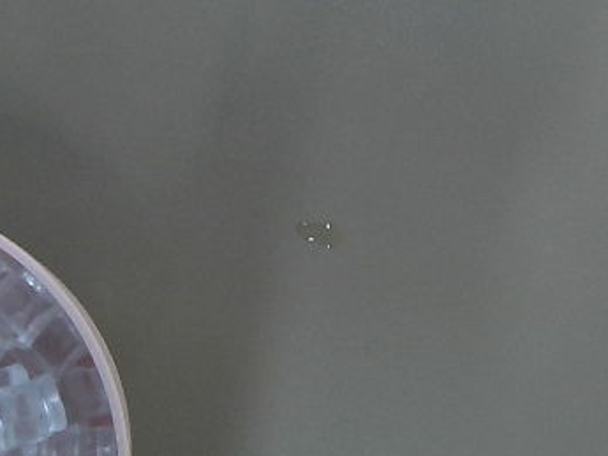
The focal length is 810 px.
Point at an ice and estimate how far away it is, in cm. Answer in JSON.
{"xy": [30, 414], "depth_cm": 31.2}
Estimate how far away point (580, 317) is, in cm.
38.3
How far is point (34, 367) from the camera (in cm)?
31.4
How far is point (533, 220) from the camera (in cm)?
38.7
